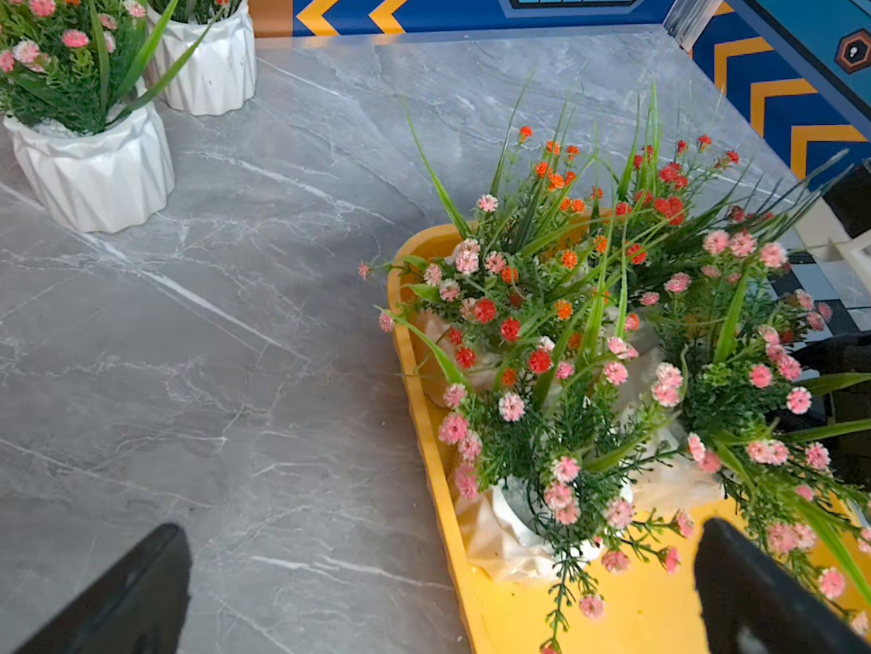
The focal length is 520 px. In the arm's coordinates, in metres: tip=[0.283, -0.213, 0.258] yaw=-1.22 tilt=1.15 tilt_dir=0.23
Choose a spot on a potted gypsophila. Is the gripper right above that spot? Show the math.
Potted gypsophila: pixel (51, 31)
Spot straight below the gripper: (328, 641)
Offset right in the image ≈ -0.184 m
Offset up in the image ≈ 0.230 m
Image right, in the arm's axes = (cos(yaw), sin(yaw)) = (cos(-1.22), sin(-1.22)) = (0.344, -0.939)
Image up, in the arm's axes = (-sin(yaw), cos(yaw)) = (0.939, 0.344)
Move = offset right × image right + offset up × image up = -0.184 × (0.344, -0.939) + 0.230 × (0.939, 0.344) = (0.153, 0.252) m
Target = tip + move = (0.283, -0.213) + (0.153, 0.252) = (0.436, 0.039) m
Distance to move = √(0.153² + 0.252²) = 0.295 m
Lined up (within 0.02 m)? 0.295 ≥ 0.02, so no
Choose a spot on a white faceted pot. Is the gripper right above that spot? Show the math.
White faceted pot: pixel (102, 179)
Spot straight below the gripper: (328, 641)
Offset right in the image ≈ -0.181 m
Offset up in the image ≈ 0.227 m
Image right, in the arm's axes = (cos(yaw), sin(yaw)) = (cos(-1.22), sin(-1.22)) = (0.344, -0.939)
Image up, in the arm's axes = (-sin(yaw), cos(yaw)) = (0.939, 0.344)
Move = offset right × image right + offset up × image up = -0.181 × (0.344, -0.939) + 0.227 × (0.939, 0.344) = (0.151, 0.248) m
Target = tip + move = (0.283, -0.213) + (0.151, 0.248) = (0.434, 0.035) m
Distance to move = √(0.151² + 0.248²) = 0.290 m
Lined up (within 0.02 m)? 0.290 ≥ 0.02, so no
